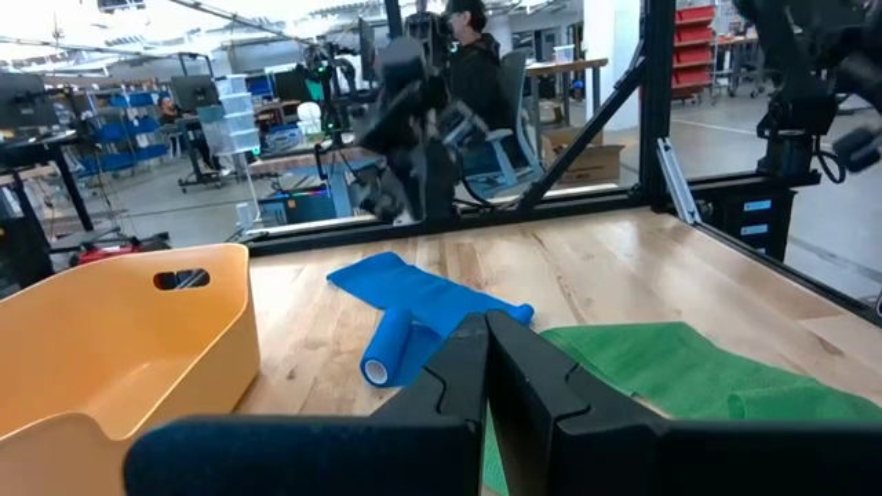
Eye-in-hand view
If the gripper moves 700 mm in the direction it points, is it still short of the blue cloth near (423, 298), or not? Reply YES or NO.
NO
Is the blue cloth near (423, 298) rightward of where the gripper currently is? Reply YES or NO.
NO
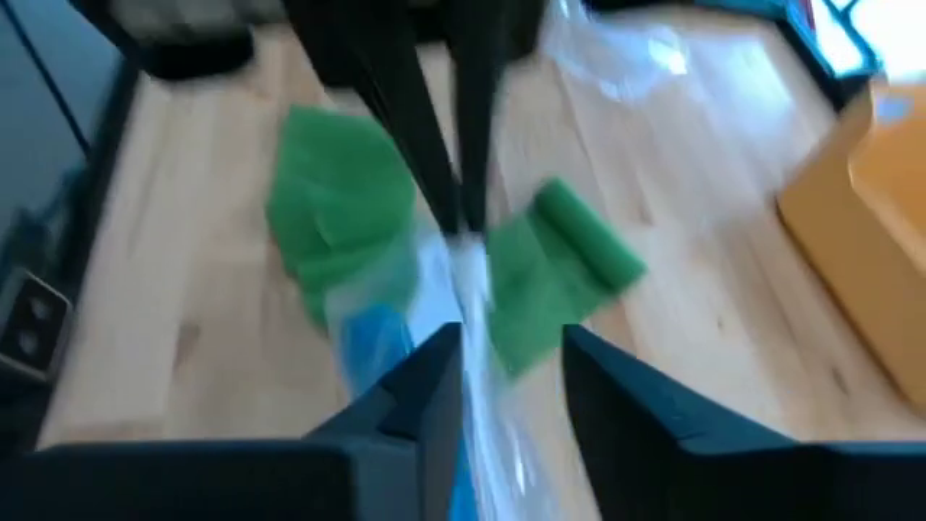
If the gripper moves 170 mm in the direction it points, is it still short of the plastic bag near (502, 498), or not? Reply YES or NO.
NO
